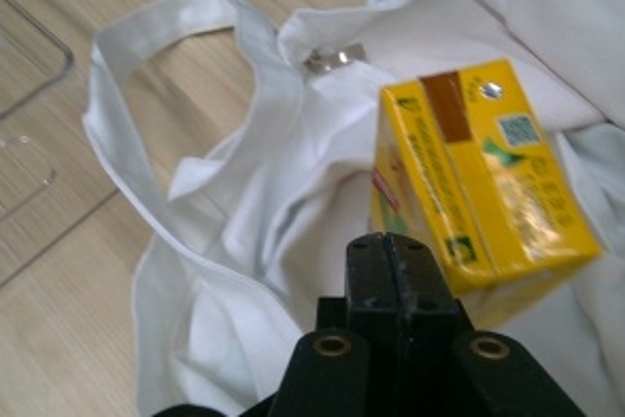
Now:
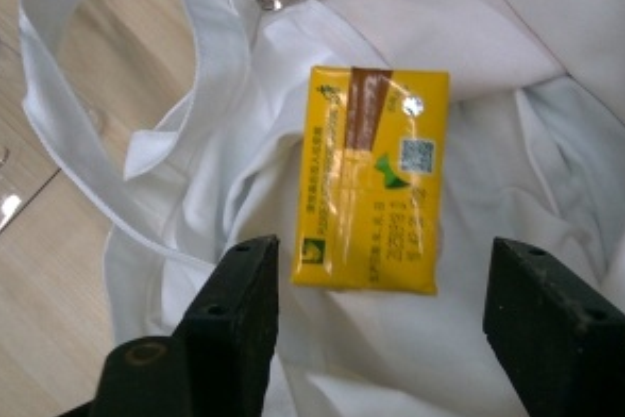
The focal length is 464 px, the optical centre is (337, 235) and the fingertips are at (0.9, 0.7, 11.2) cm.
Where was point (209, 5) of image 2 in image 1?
[265, 56]
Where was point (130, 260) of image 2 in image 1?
[161, 291]
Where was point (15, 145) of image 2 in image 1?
[63, 168]
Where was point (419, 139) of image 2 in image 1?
[513, 115]
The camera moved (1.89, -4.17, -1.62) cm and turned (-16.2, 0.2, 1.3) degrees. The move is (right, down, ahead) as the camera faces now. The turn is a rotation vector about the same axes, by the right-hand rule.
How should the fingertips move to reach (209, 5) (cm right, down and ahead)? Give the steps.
Same point in image 1: (265, 56)
Lens distortion: small
With the camera's turn undone = (265, 56) rotated by (16.2, -0.2, -1.3) degrees = (244, -116)
Disparity in y = -116 - 5 = -121 px
Pixels from centre = -116 - 235 = -351 px
Depth = (focal length * move down - pixels from centre * move ahead) / disparity = (464 * (-4.17) - (-351) * (-1.62)) / (-121) = (-1934.88 - 568.62) / (-121) = -2503.5 / (-121) = 20.7 cm
Right of the camera: about -5.8 cm
Down from the camera: about -10.4 cm
From the fingertips = (right, down, depth) - fingertips = (-5.8, -10.4, 20.7) - (0.9, 0.7, 11.2) = (-6.7, -11.1, 9.5) cm
Between the fingers? no
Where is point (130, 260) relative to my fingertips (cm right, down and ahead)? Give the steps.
Same point in image 1: (161, 291)
Lens distortion: small
With the camera's turn undone = (161, 291) rotated by (16.2, -0.2, -1.3) degrees = (158, 163)
Disparity in y = 163 - 260 = -97 px
Pixels from centre = 163 - 235 = -72 px
Depth = (focal length * move down - pixels from centre * move ahead) / disparity = (464 * (-4.17) - (-72) * (-1.62)) / (-97) = (-1934.88 - 116.64) / (-97) = -2051.52 / (-97) = 21.1 cm
Right of the camera = (x - centre x) * depth / focal length = (130 - 337) * 21.1 / 464 = -9.4 cm
Down from the camera = (y - centre y) * depth / focal length = (260 - 235) * 21.1 / 464 = 1.1 cm
From the fingertips = (right, down, depth) - fingertips = (-9.4, 1.1, 21.1) - (0.9, 0.7, 11.2) = (-10.3, 0.4, 9.9) cm
Between the fingers? no
